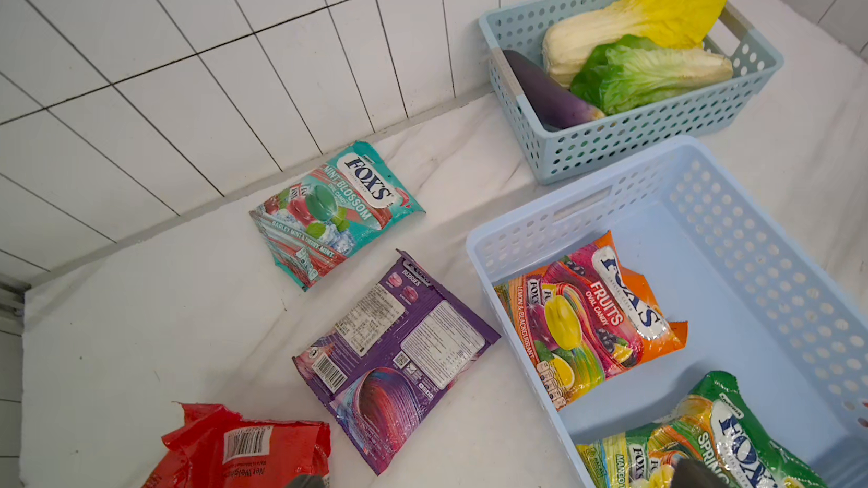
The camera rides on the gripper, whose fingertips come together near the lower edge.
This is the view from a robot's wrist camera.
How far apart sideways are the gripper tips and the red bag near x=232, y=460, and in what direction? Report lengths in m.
Best guess: 0.191 m left.

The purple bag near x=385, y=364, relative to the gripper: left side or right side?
Left, as far as I can tell.

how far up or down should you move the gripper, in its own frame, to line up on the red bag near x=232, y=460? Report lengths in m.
Go 0.148 m down.

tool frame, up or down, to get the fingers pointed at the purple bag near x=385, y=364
Move the gripper down.

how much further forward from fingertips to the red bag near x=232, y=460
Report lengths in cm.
That'd be 12.5 cm.

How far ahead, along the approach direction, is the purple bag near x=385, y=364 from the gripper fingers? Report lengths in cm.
19.7 cm or so.

